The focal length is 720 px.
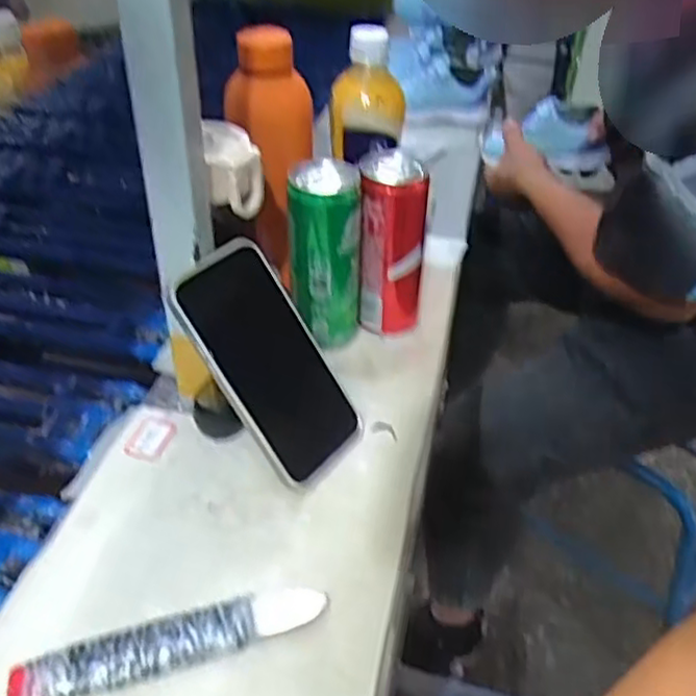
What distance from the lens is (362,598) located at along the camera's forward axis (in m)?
0.421

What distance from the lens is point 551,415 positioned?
2.595ft

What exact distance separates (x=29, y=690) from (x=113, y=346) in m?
0.410

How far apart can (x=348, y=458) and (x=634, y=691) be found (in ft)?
0.751

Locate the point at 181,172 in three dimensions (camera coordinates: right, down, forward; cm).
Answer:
(-10.2, -10.7, 43.8)

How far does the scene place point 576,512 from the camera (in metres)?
1.439

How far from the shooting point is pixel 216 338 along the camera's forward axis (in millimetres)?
464

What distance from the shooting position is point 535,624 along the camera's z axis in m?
1.194

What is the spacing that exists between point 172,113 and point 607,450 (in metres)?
0.607

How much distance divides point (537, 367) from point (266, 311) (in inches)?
15.31

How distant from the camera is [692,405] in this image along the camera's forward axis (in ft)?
2.541

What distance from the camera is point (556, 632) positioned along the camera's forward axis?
1.187 metres

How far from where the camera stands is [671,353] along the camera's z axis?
0.783 metres

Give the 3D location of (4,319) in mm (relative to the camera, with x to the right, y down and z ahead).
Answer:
(-358, -30, 745)

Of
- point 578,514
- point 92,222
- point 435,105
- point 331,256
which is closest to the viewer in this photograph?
point 331,256

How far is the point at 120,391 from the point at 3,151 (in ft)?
1.847

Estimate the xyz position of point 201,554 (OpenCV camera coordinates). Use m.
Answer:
(-0.091, 0.129, 0.446)

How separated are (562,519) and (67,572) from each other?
1.194 meters

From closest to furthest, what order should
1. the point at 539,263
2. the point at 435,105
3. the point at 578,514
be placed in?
the point at 435,105
the point at 539,263
the point at 578,514

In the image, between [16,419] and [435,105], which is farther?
[435,105]

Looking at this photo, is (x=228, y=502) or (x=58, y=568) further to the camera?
(x=228, y=502)

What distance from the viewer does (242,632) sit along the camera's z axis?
39.2 centimetres

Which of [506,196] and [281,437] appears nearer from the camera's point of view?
[281,437]
